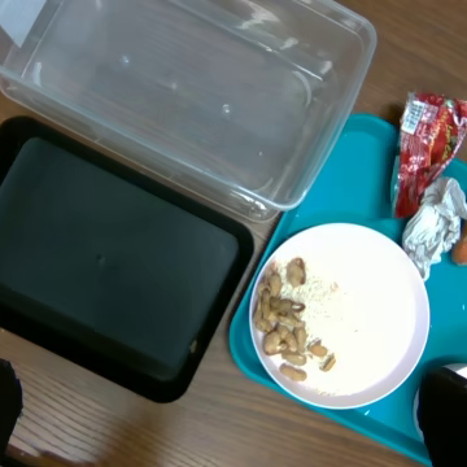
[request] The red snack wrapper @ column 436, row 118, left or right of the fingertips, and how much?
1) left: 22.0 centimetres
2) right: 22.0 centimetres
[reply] 2
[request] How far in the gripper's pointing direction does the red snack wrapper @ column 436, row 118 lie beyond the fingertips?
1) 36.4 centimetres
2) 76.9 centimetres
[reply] 1
